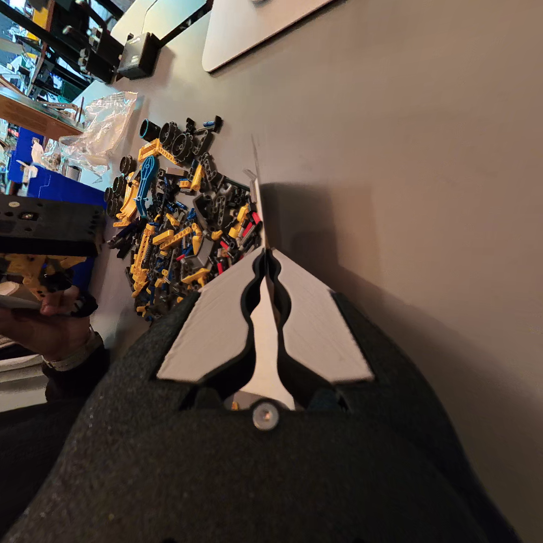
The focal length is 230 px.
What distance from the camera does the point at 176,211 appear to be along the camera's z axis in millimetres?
299

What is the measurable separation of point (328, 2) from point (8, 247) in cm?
35.7

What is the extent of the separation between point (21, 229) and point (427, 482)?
31.8 centimetres

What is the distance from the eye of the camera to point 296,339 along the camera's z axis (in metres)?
0.07

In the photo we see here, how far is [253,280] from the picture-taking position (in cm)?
10.3

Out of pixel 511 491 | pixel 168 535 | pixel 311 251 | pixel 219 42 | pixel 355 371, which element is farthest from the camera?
pixel 219 42

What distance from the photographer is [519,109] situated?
114 millimetres

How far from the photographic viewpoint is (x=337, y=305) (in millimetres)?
90

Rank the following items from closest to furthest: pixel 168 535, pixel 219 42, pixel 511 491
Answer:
pixel 168 535 < pixel 511 491 < pixel 219 42

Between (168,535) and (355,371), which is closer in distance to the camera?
(168,535)

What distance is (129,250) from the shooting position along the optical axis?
0.39 meters

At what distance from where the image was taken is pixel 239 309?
3.42 inches

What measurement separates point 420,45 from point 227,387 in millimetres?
222

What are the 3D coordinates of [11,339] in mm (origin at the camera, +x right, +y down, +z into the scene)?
(-318, 83, 279)

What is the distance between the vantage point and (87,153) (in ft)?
1.42

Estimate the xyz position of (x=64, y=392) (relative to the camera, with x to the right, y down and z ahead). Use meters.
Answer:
(-0.324, 0.189, 0.357)

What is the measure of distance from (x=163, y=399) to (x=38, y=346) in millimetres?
383

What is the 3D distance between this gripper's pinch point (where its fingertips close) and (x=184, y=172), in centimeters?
21.6

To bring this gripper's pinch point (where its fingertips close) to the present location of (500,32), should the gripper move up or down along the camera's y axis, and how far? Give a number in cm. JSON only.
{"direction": "up", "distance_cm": 11.3}

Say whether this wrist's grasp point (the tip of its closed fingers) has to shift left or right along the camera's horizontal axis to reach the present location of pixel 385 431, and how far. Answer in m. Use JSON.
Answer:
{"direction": "right", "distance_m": 0.025}

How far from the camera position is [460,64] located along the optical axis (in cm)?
13.1

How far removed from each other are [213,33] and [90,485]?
0.43 m

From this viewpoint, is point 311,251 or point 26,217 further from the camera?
point 26,217

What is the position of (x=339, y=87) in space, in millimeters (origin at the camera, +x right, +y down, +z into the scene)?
(53, -144, 177)

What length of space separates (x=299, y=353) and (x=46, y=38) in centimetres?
187.2

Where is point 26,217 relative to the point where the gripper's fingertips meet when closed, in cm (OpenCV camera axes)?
(-23.4, -3.7, 6.5)

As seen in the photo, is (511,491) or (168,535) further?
(511,491)
